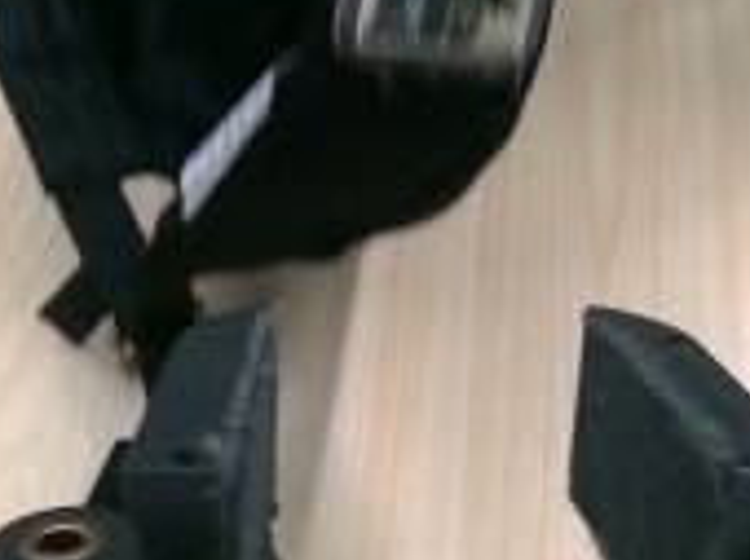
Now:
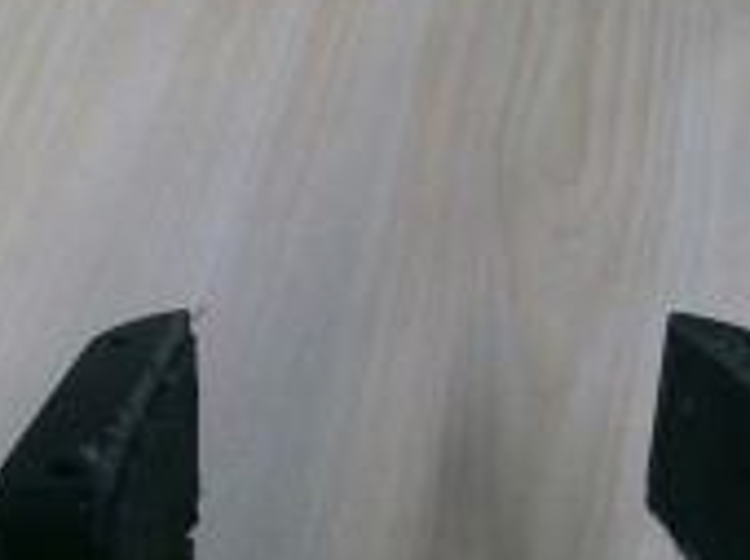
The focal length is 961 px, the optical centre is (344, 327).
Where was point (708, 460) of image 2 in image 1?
on the gripper
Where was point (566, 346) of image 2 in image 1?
out of view
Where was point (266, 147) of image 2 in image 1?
out of view
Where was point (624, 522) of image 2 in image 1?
out of view
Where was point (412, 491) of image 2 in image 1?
out of view
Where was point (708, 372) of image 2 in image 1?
on the gripper
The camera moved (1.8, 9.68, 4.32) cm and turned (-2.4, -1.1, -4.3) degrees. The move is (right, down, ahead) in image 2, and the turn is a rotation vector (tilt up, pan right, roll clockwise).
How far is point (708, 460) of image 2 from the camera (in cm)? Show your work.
Match in image 1: it moves with the camera, so can't triangulate
Depth by eye ≈ 9.2 cm
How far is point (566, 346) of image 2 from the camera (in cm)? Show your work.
Match in image 1: out of view, so can't triangulate
Depth by eye ≈ 18.4 cm
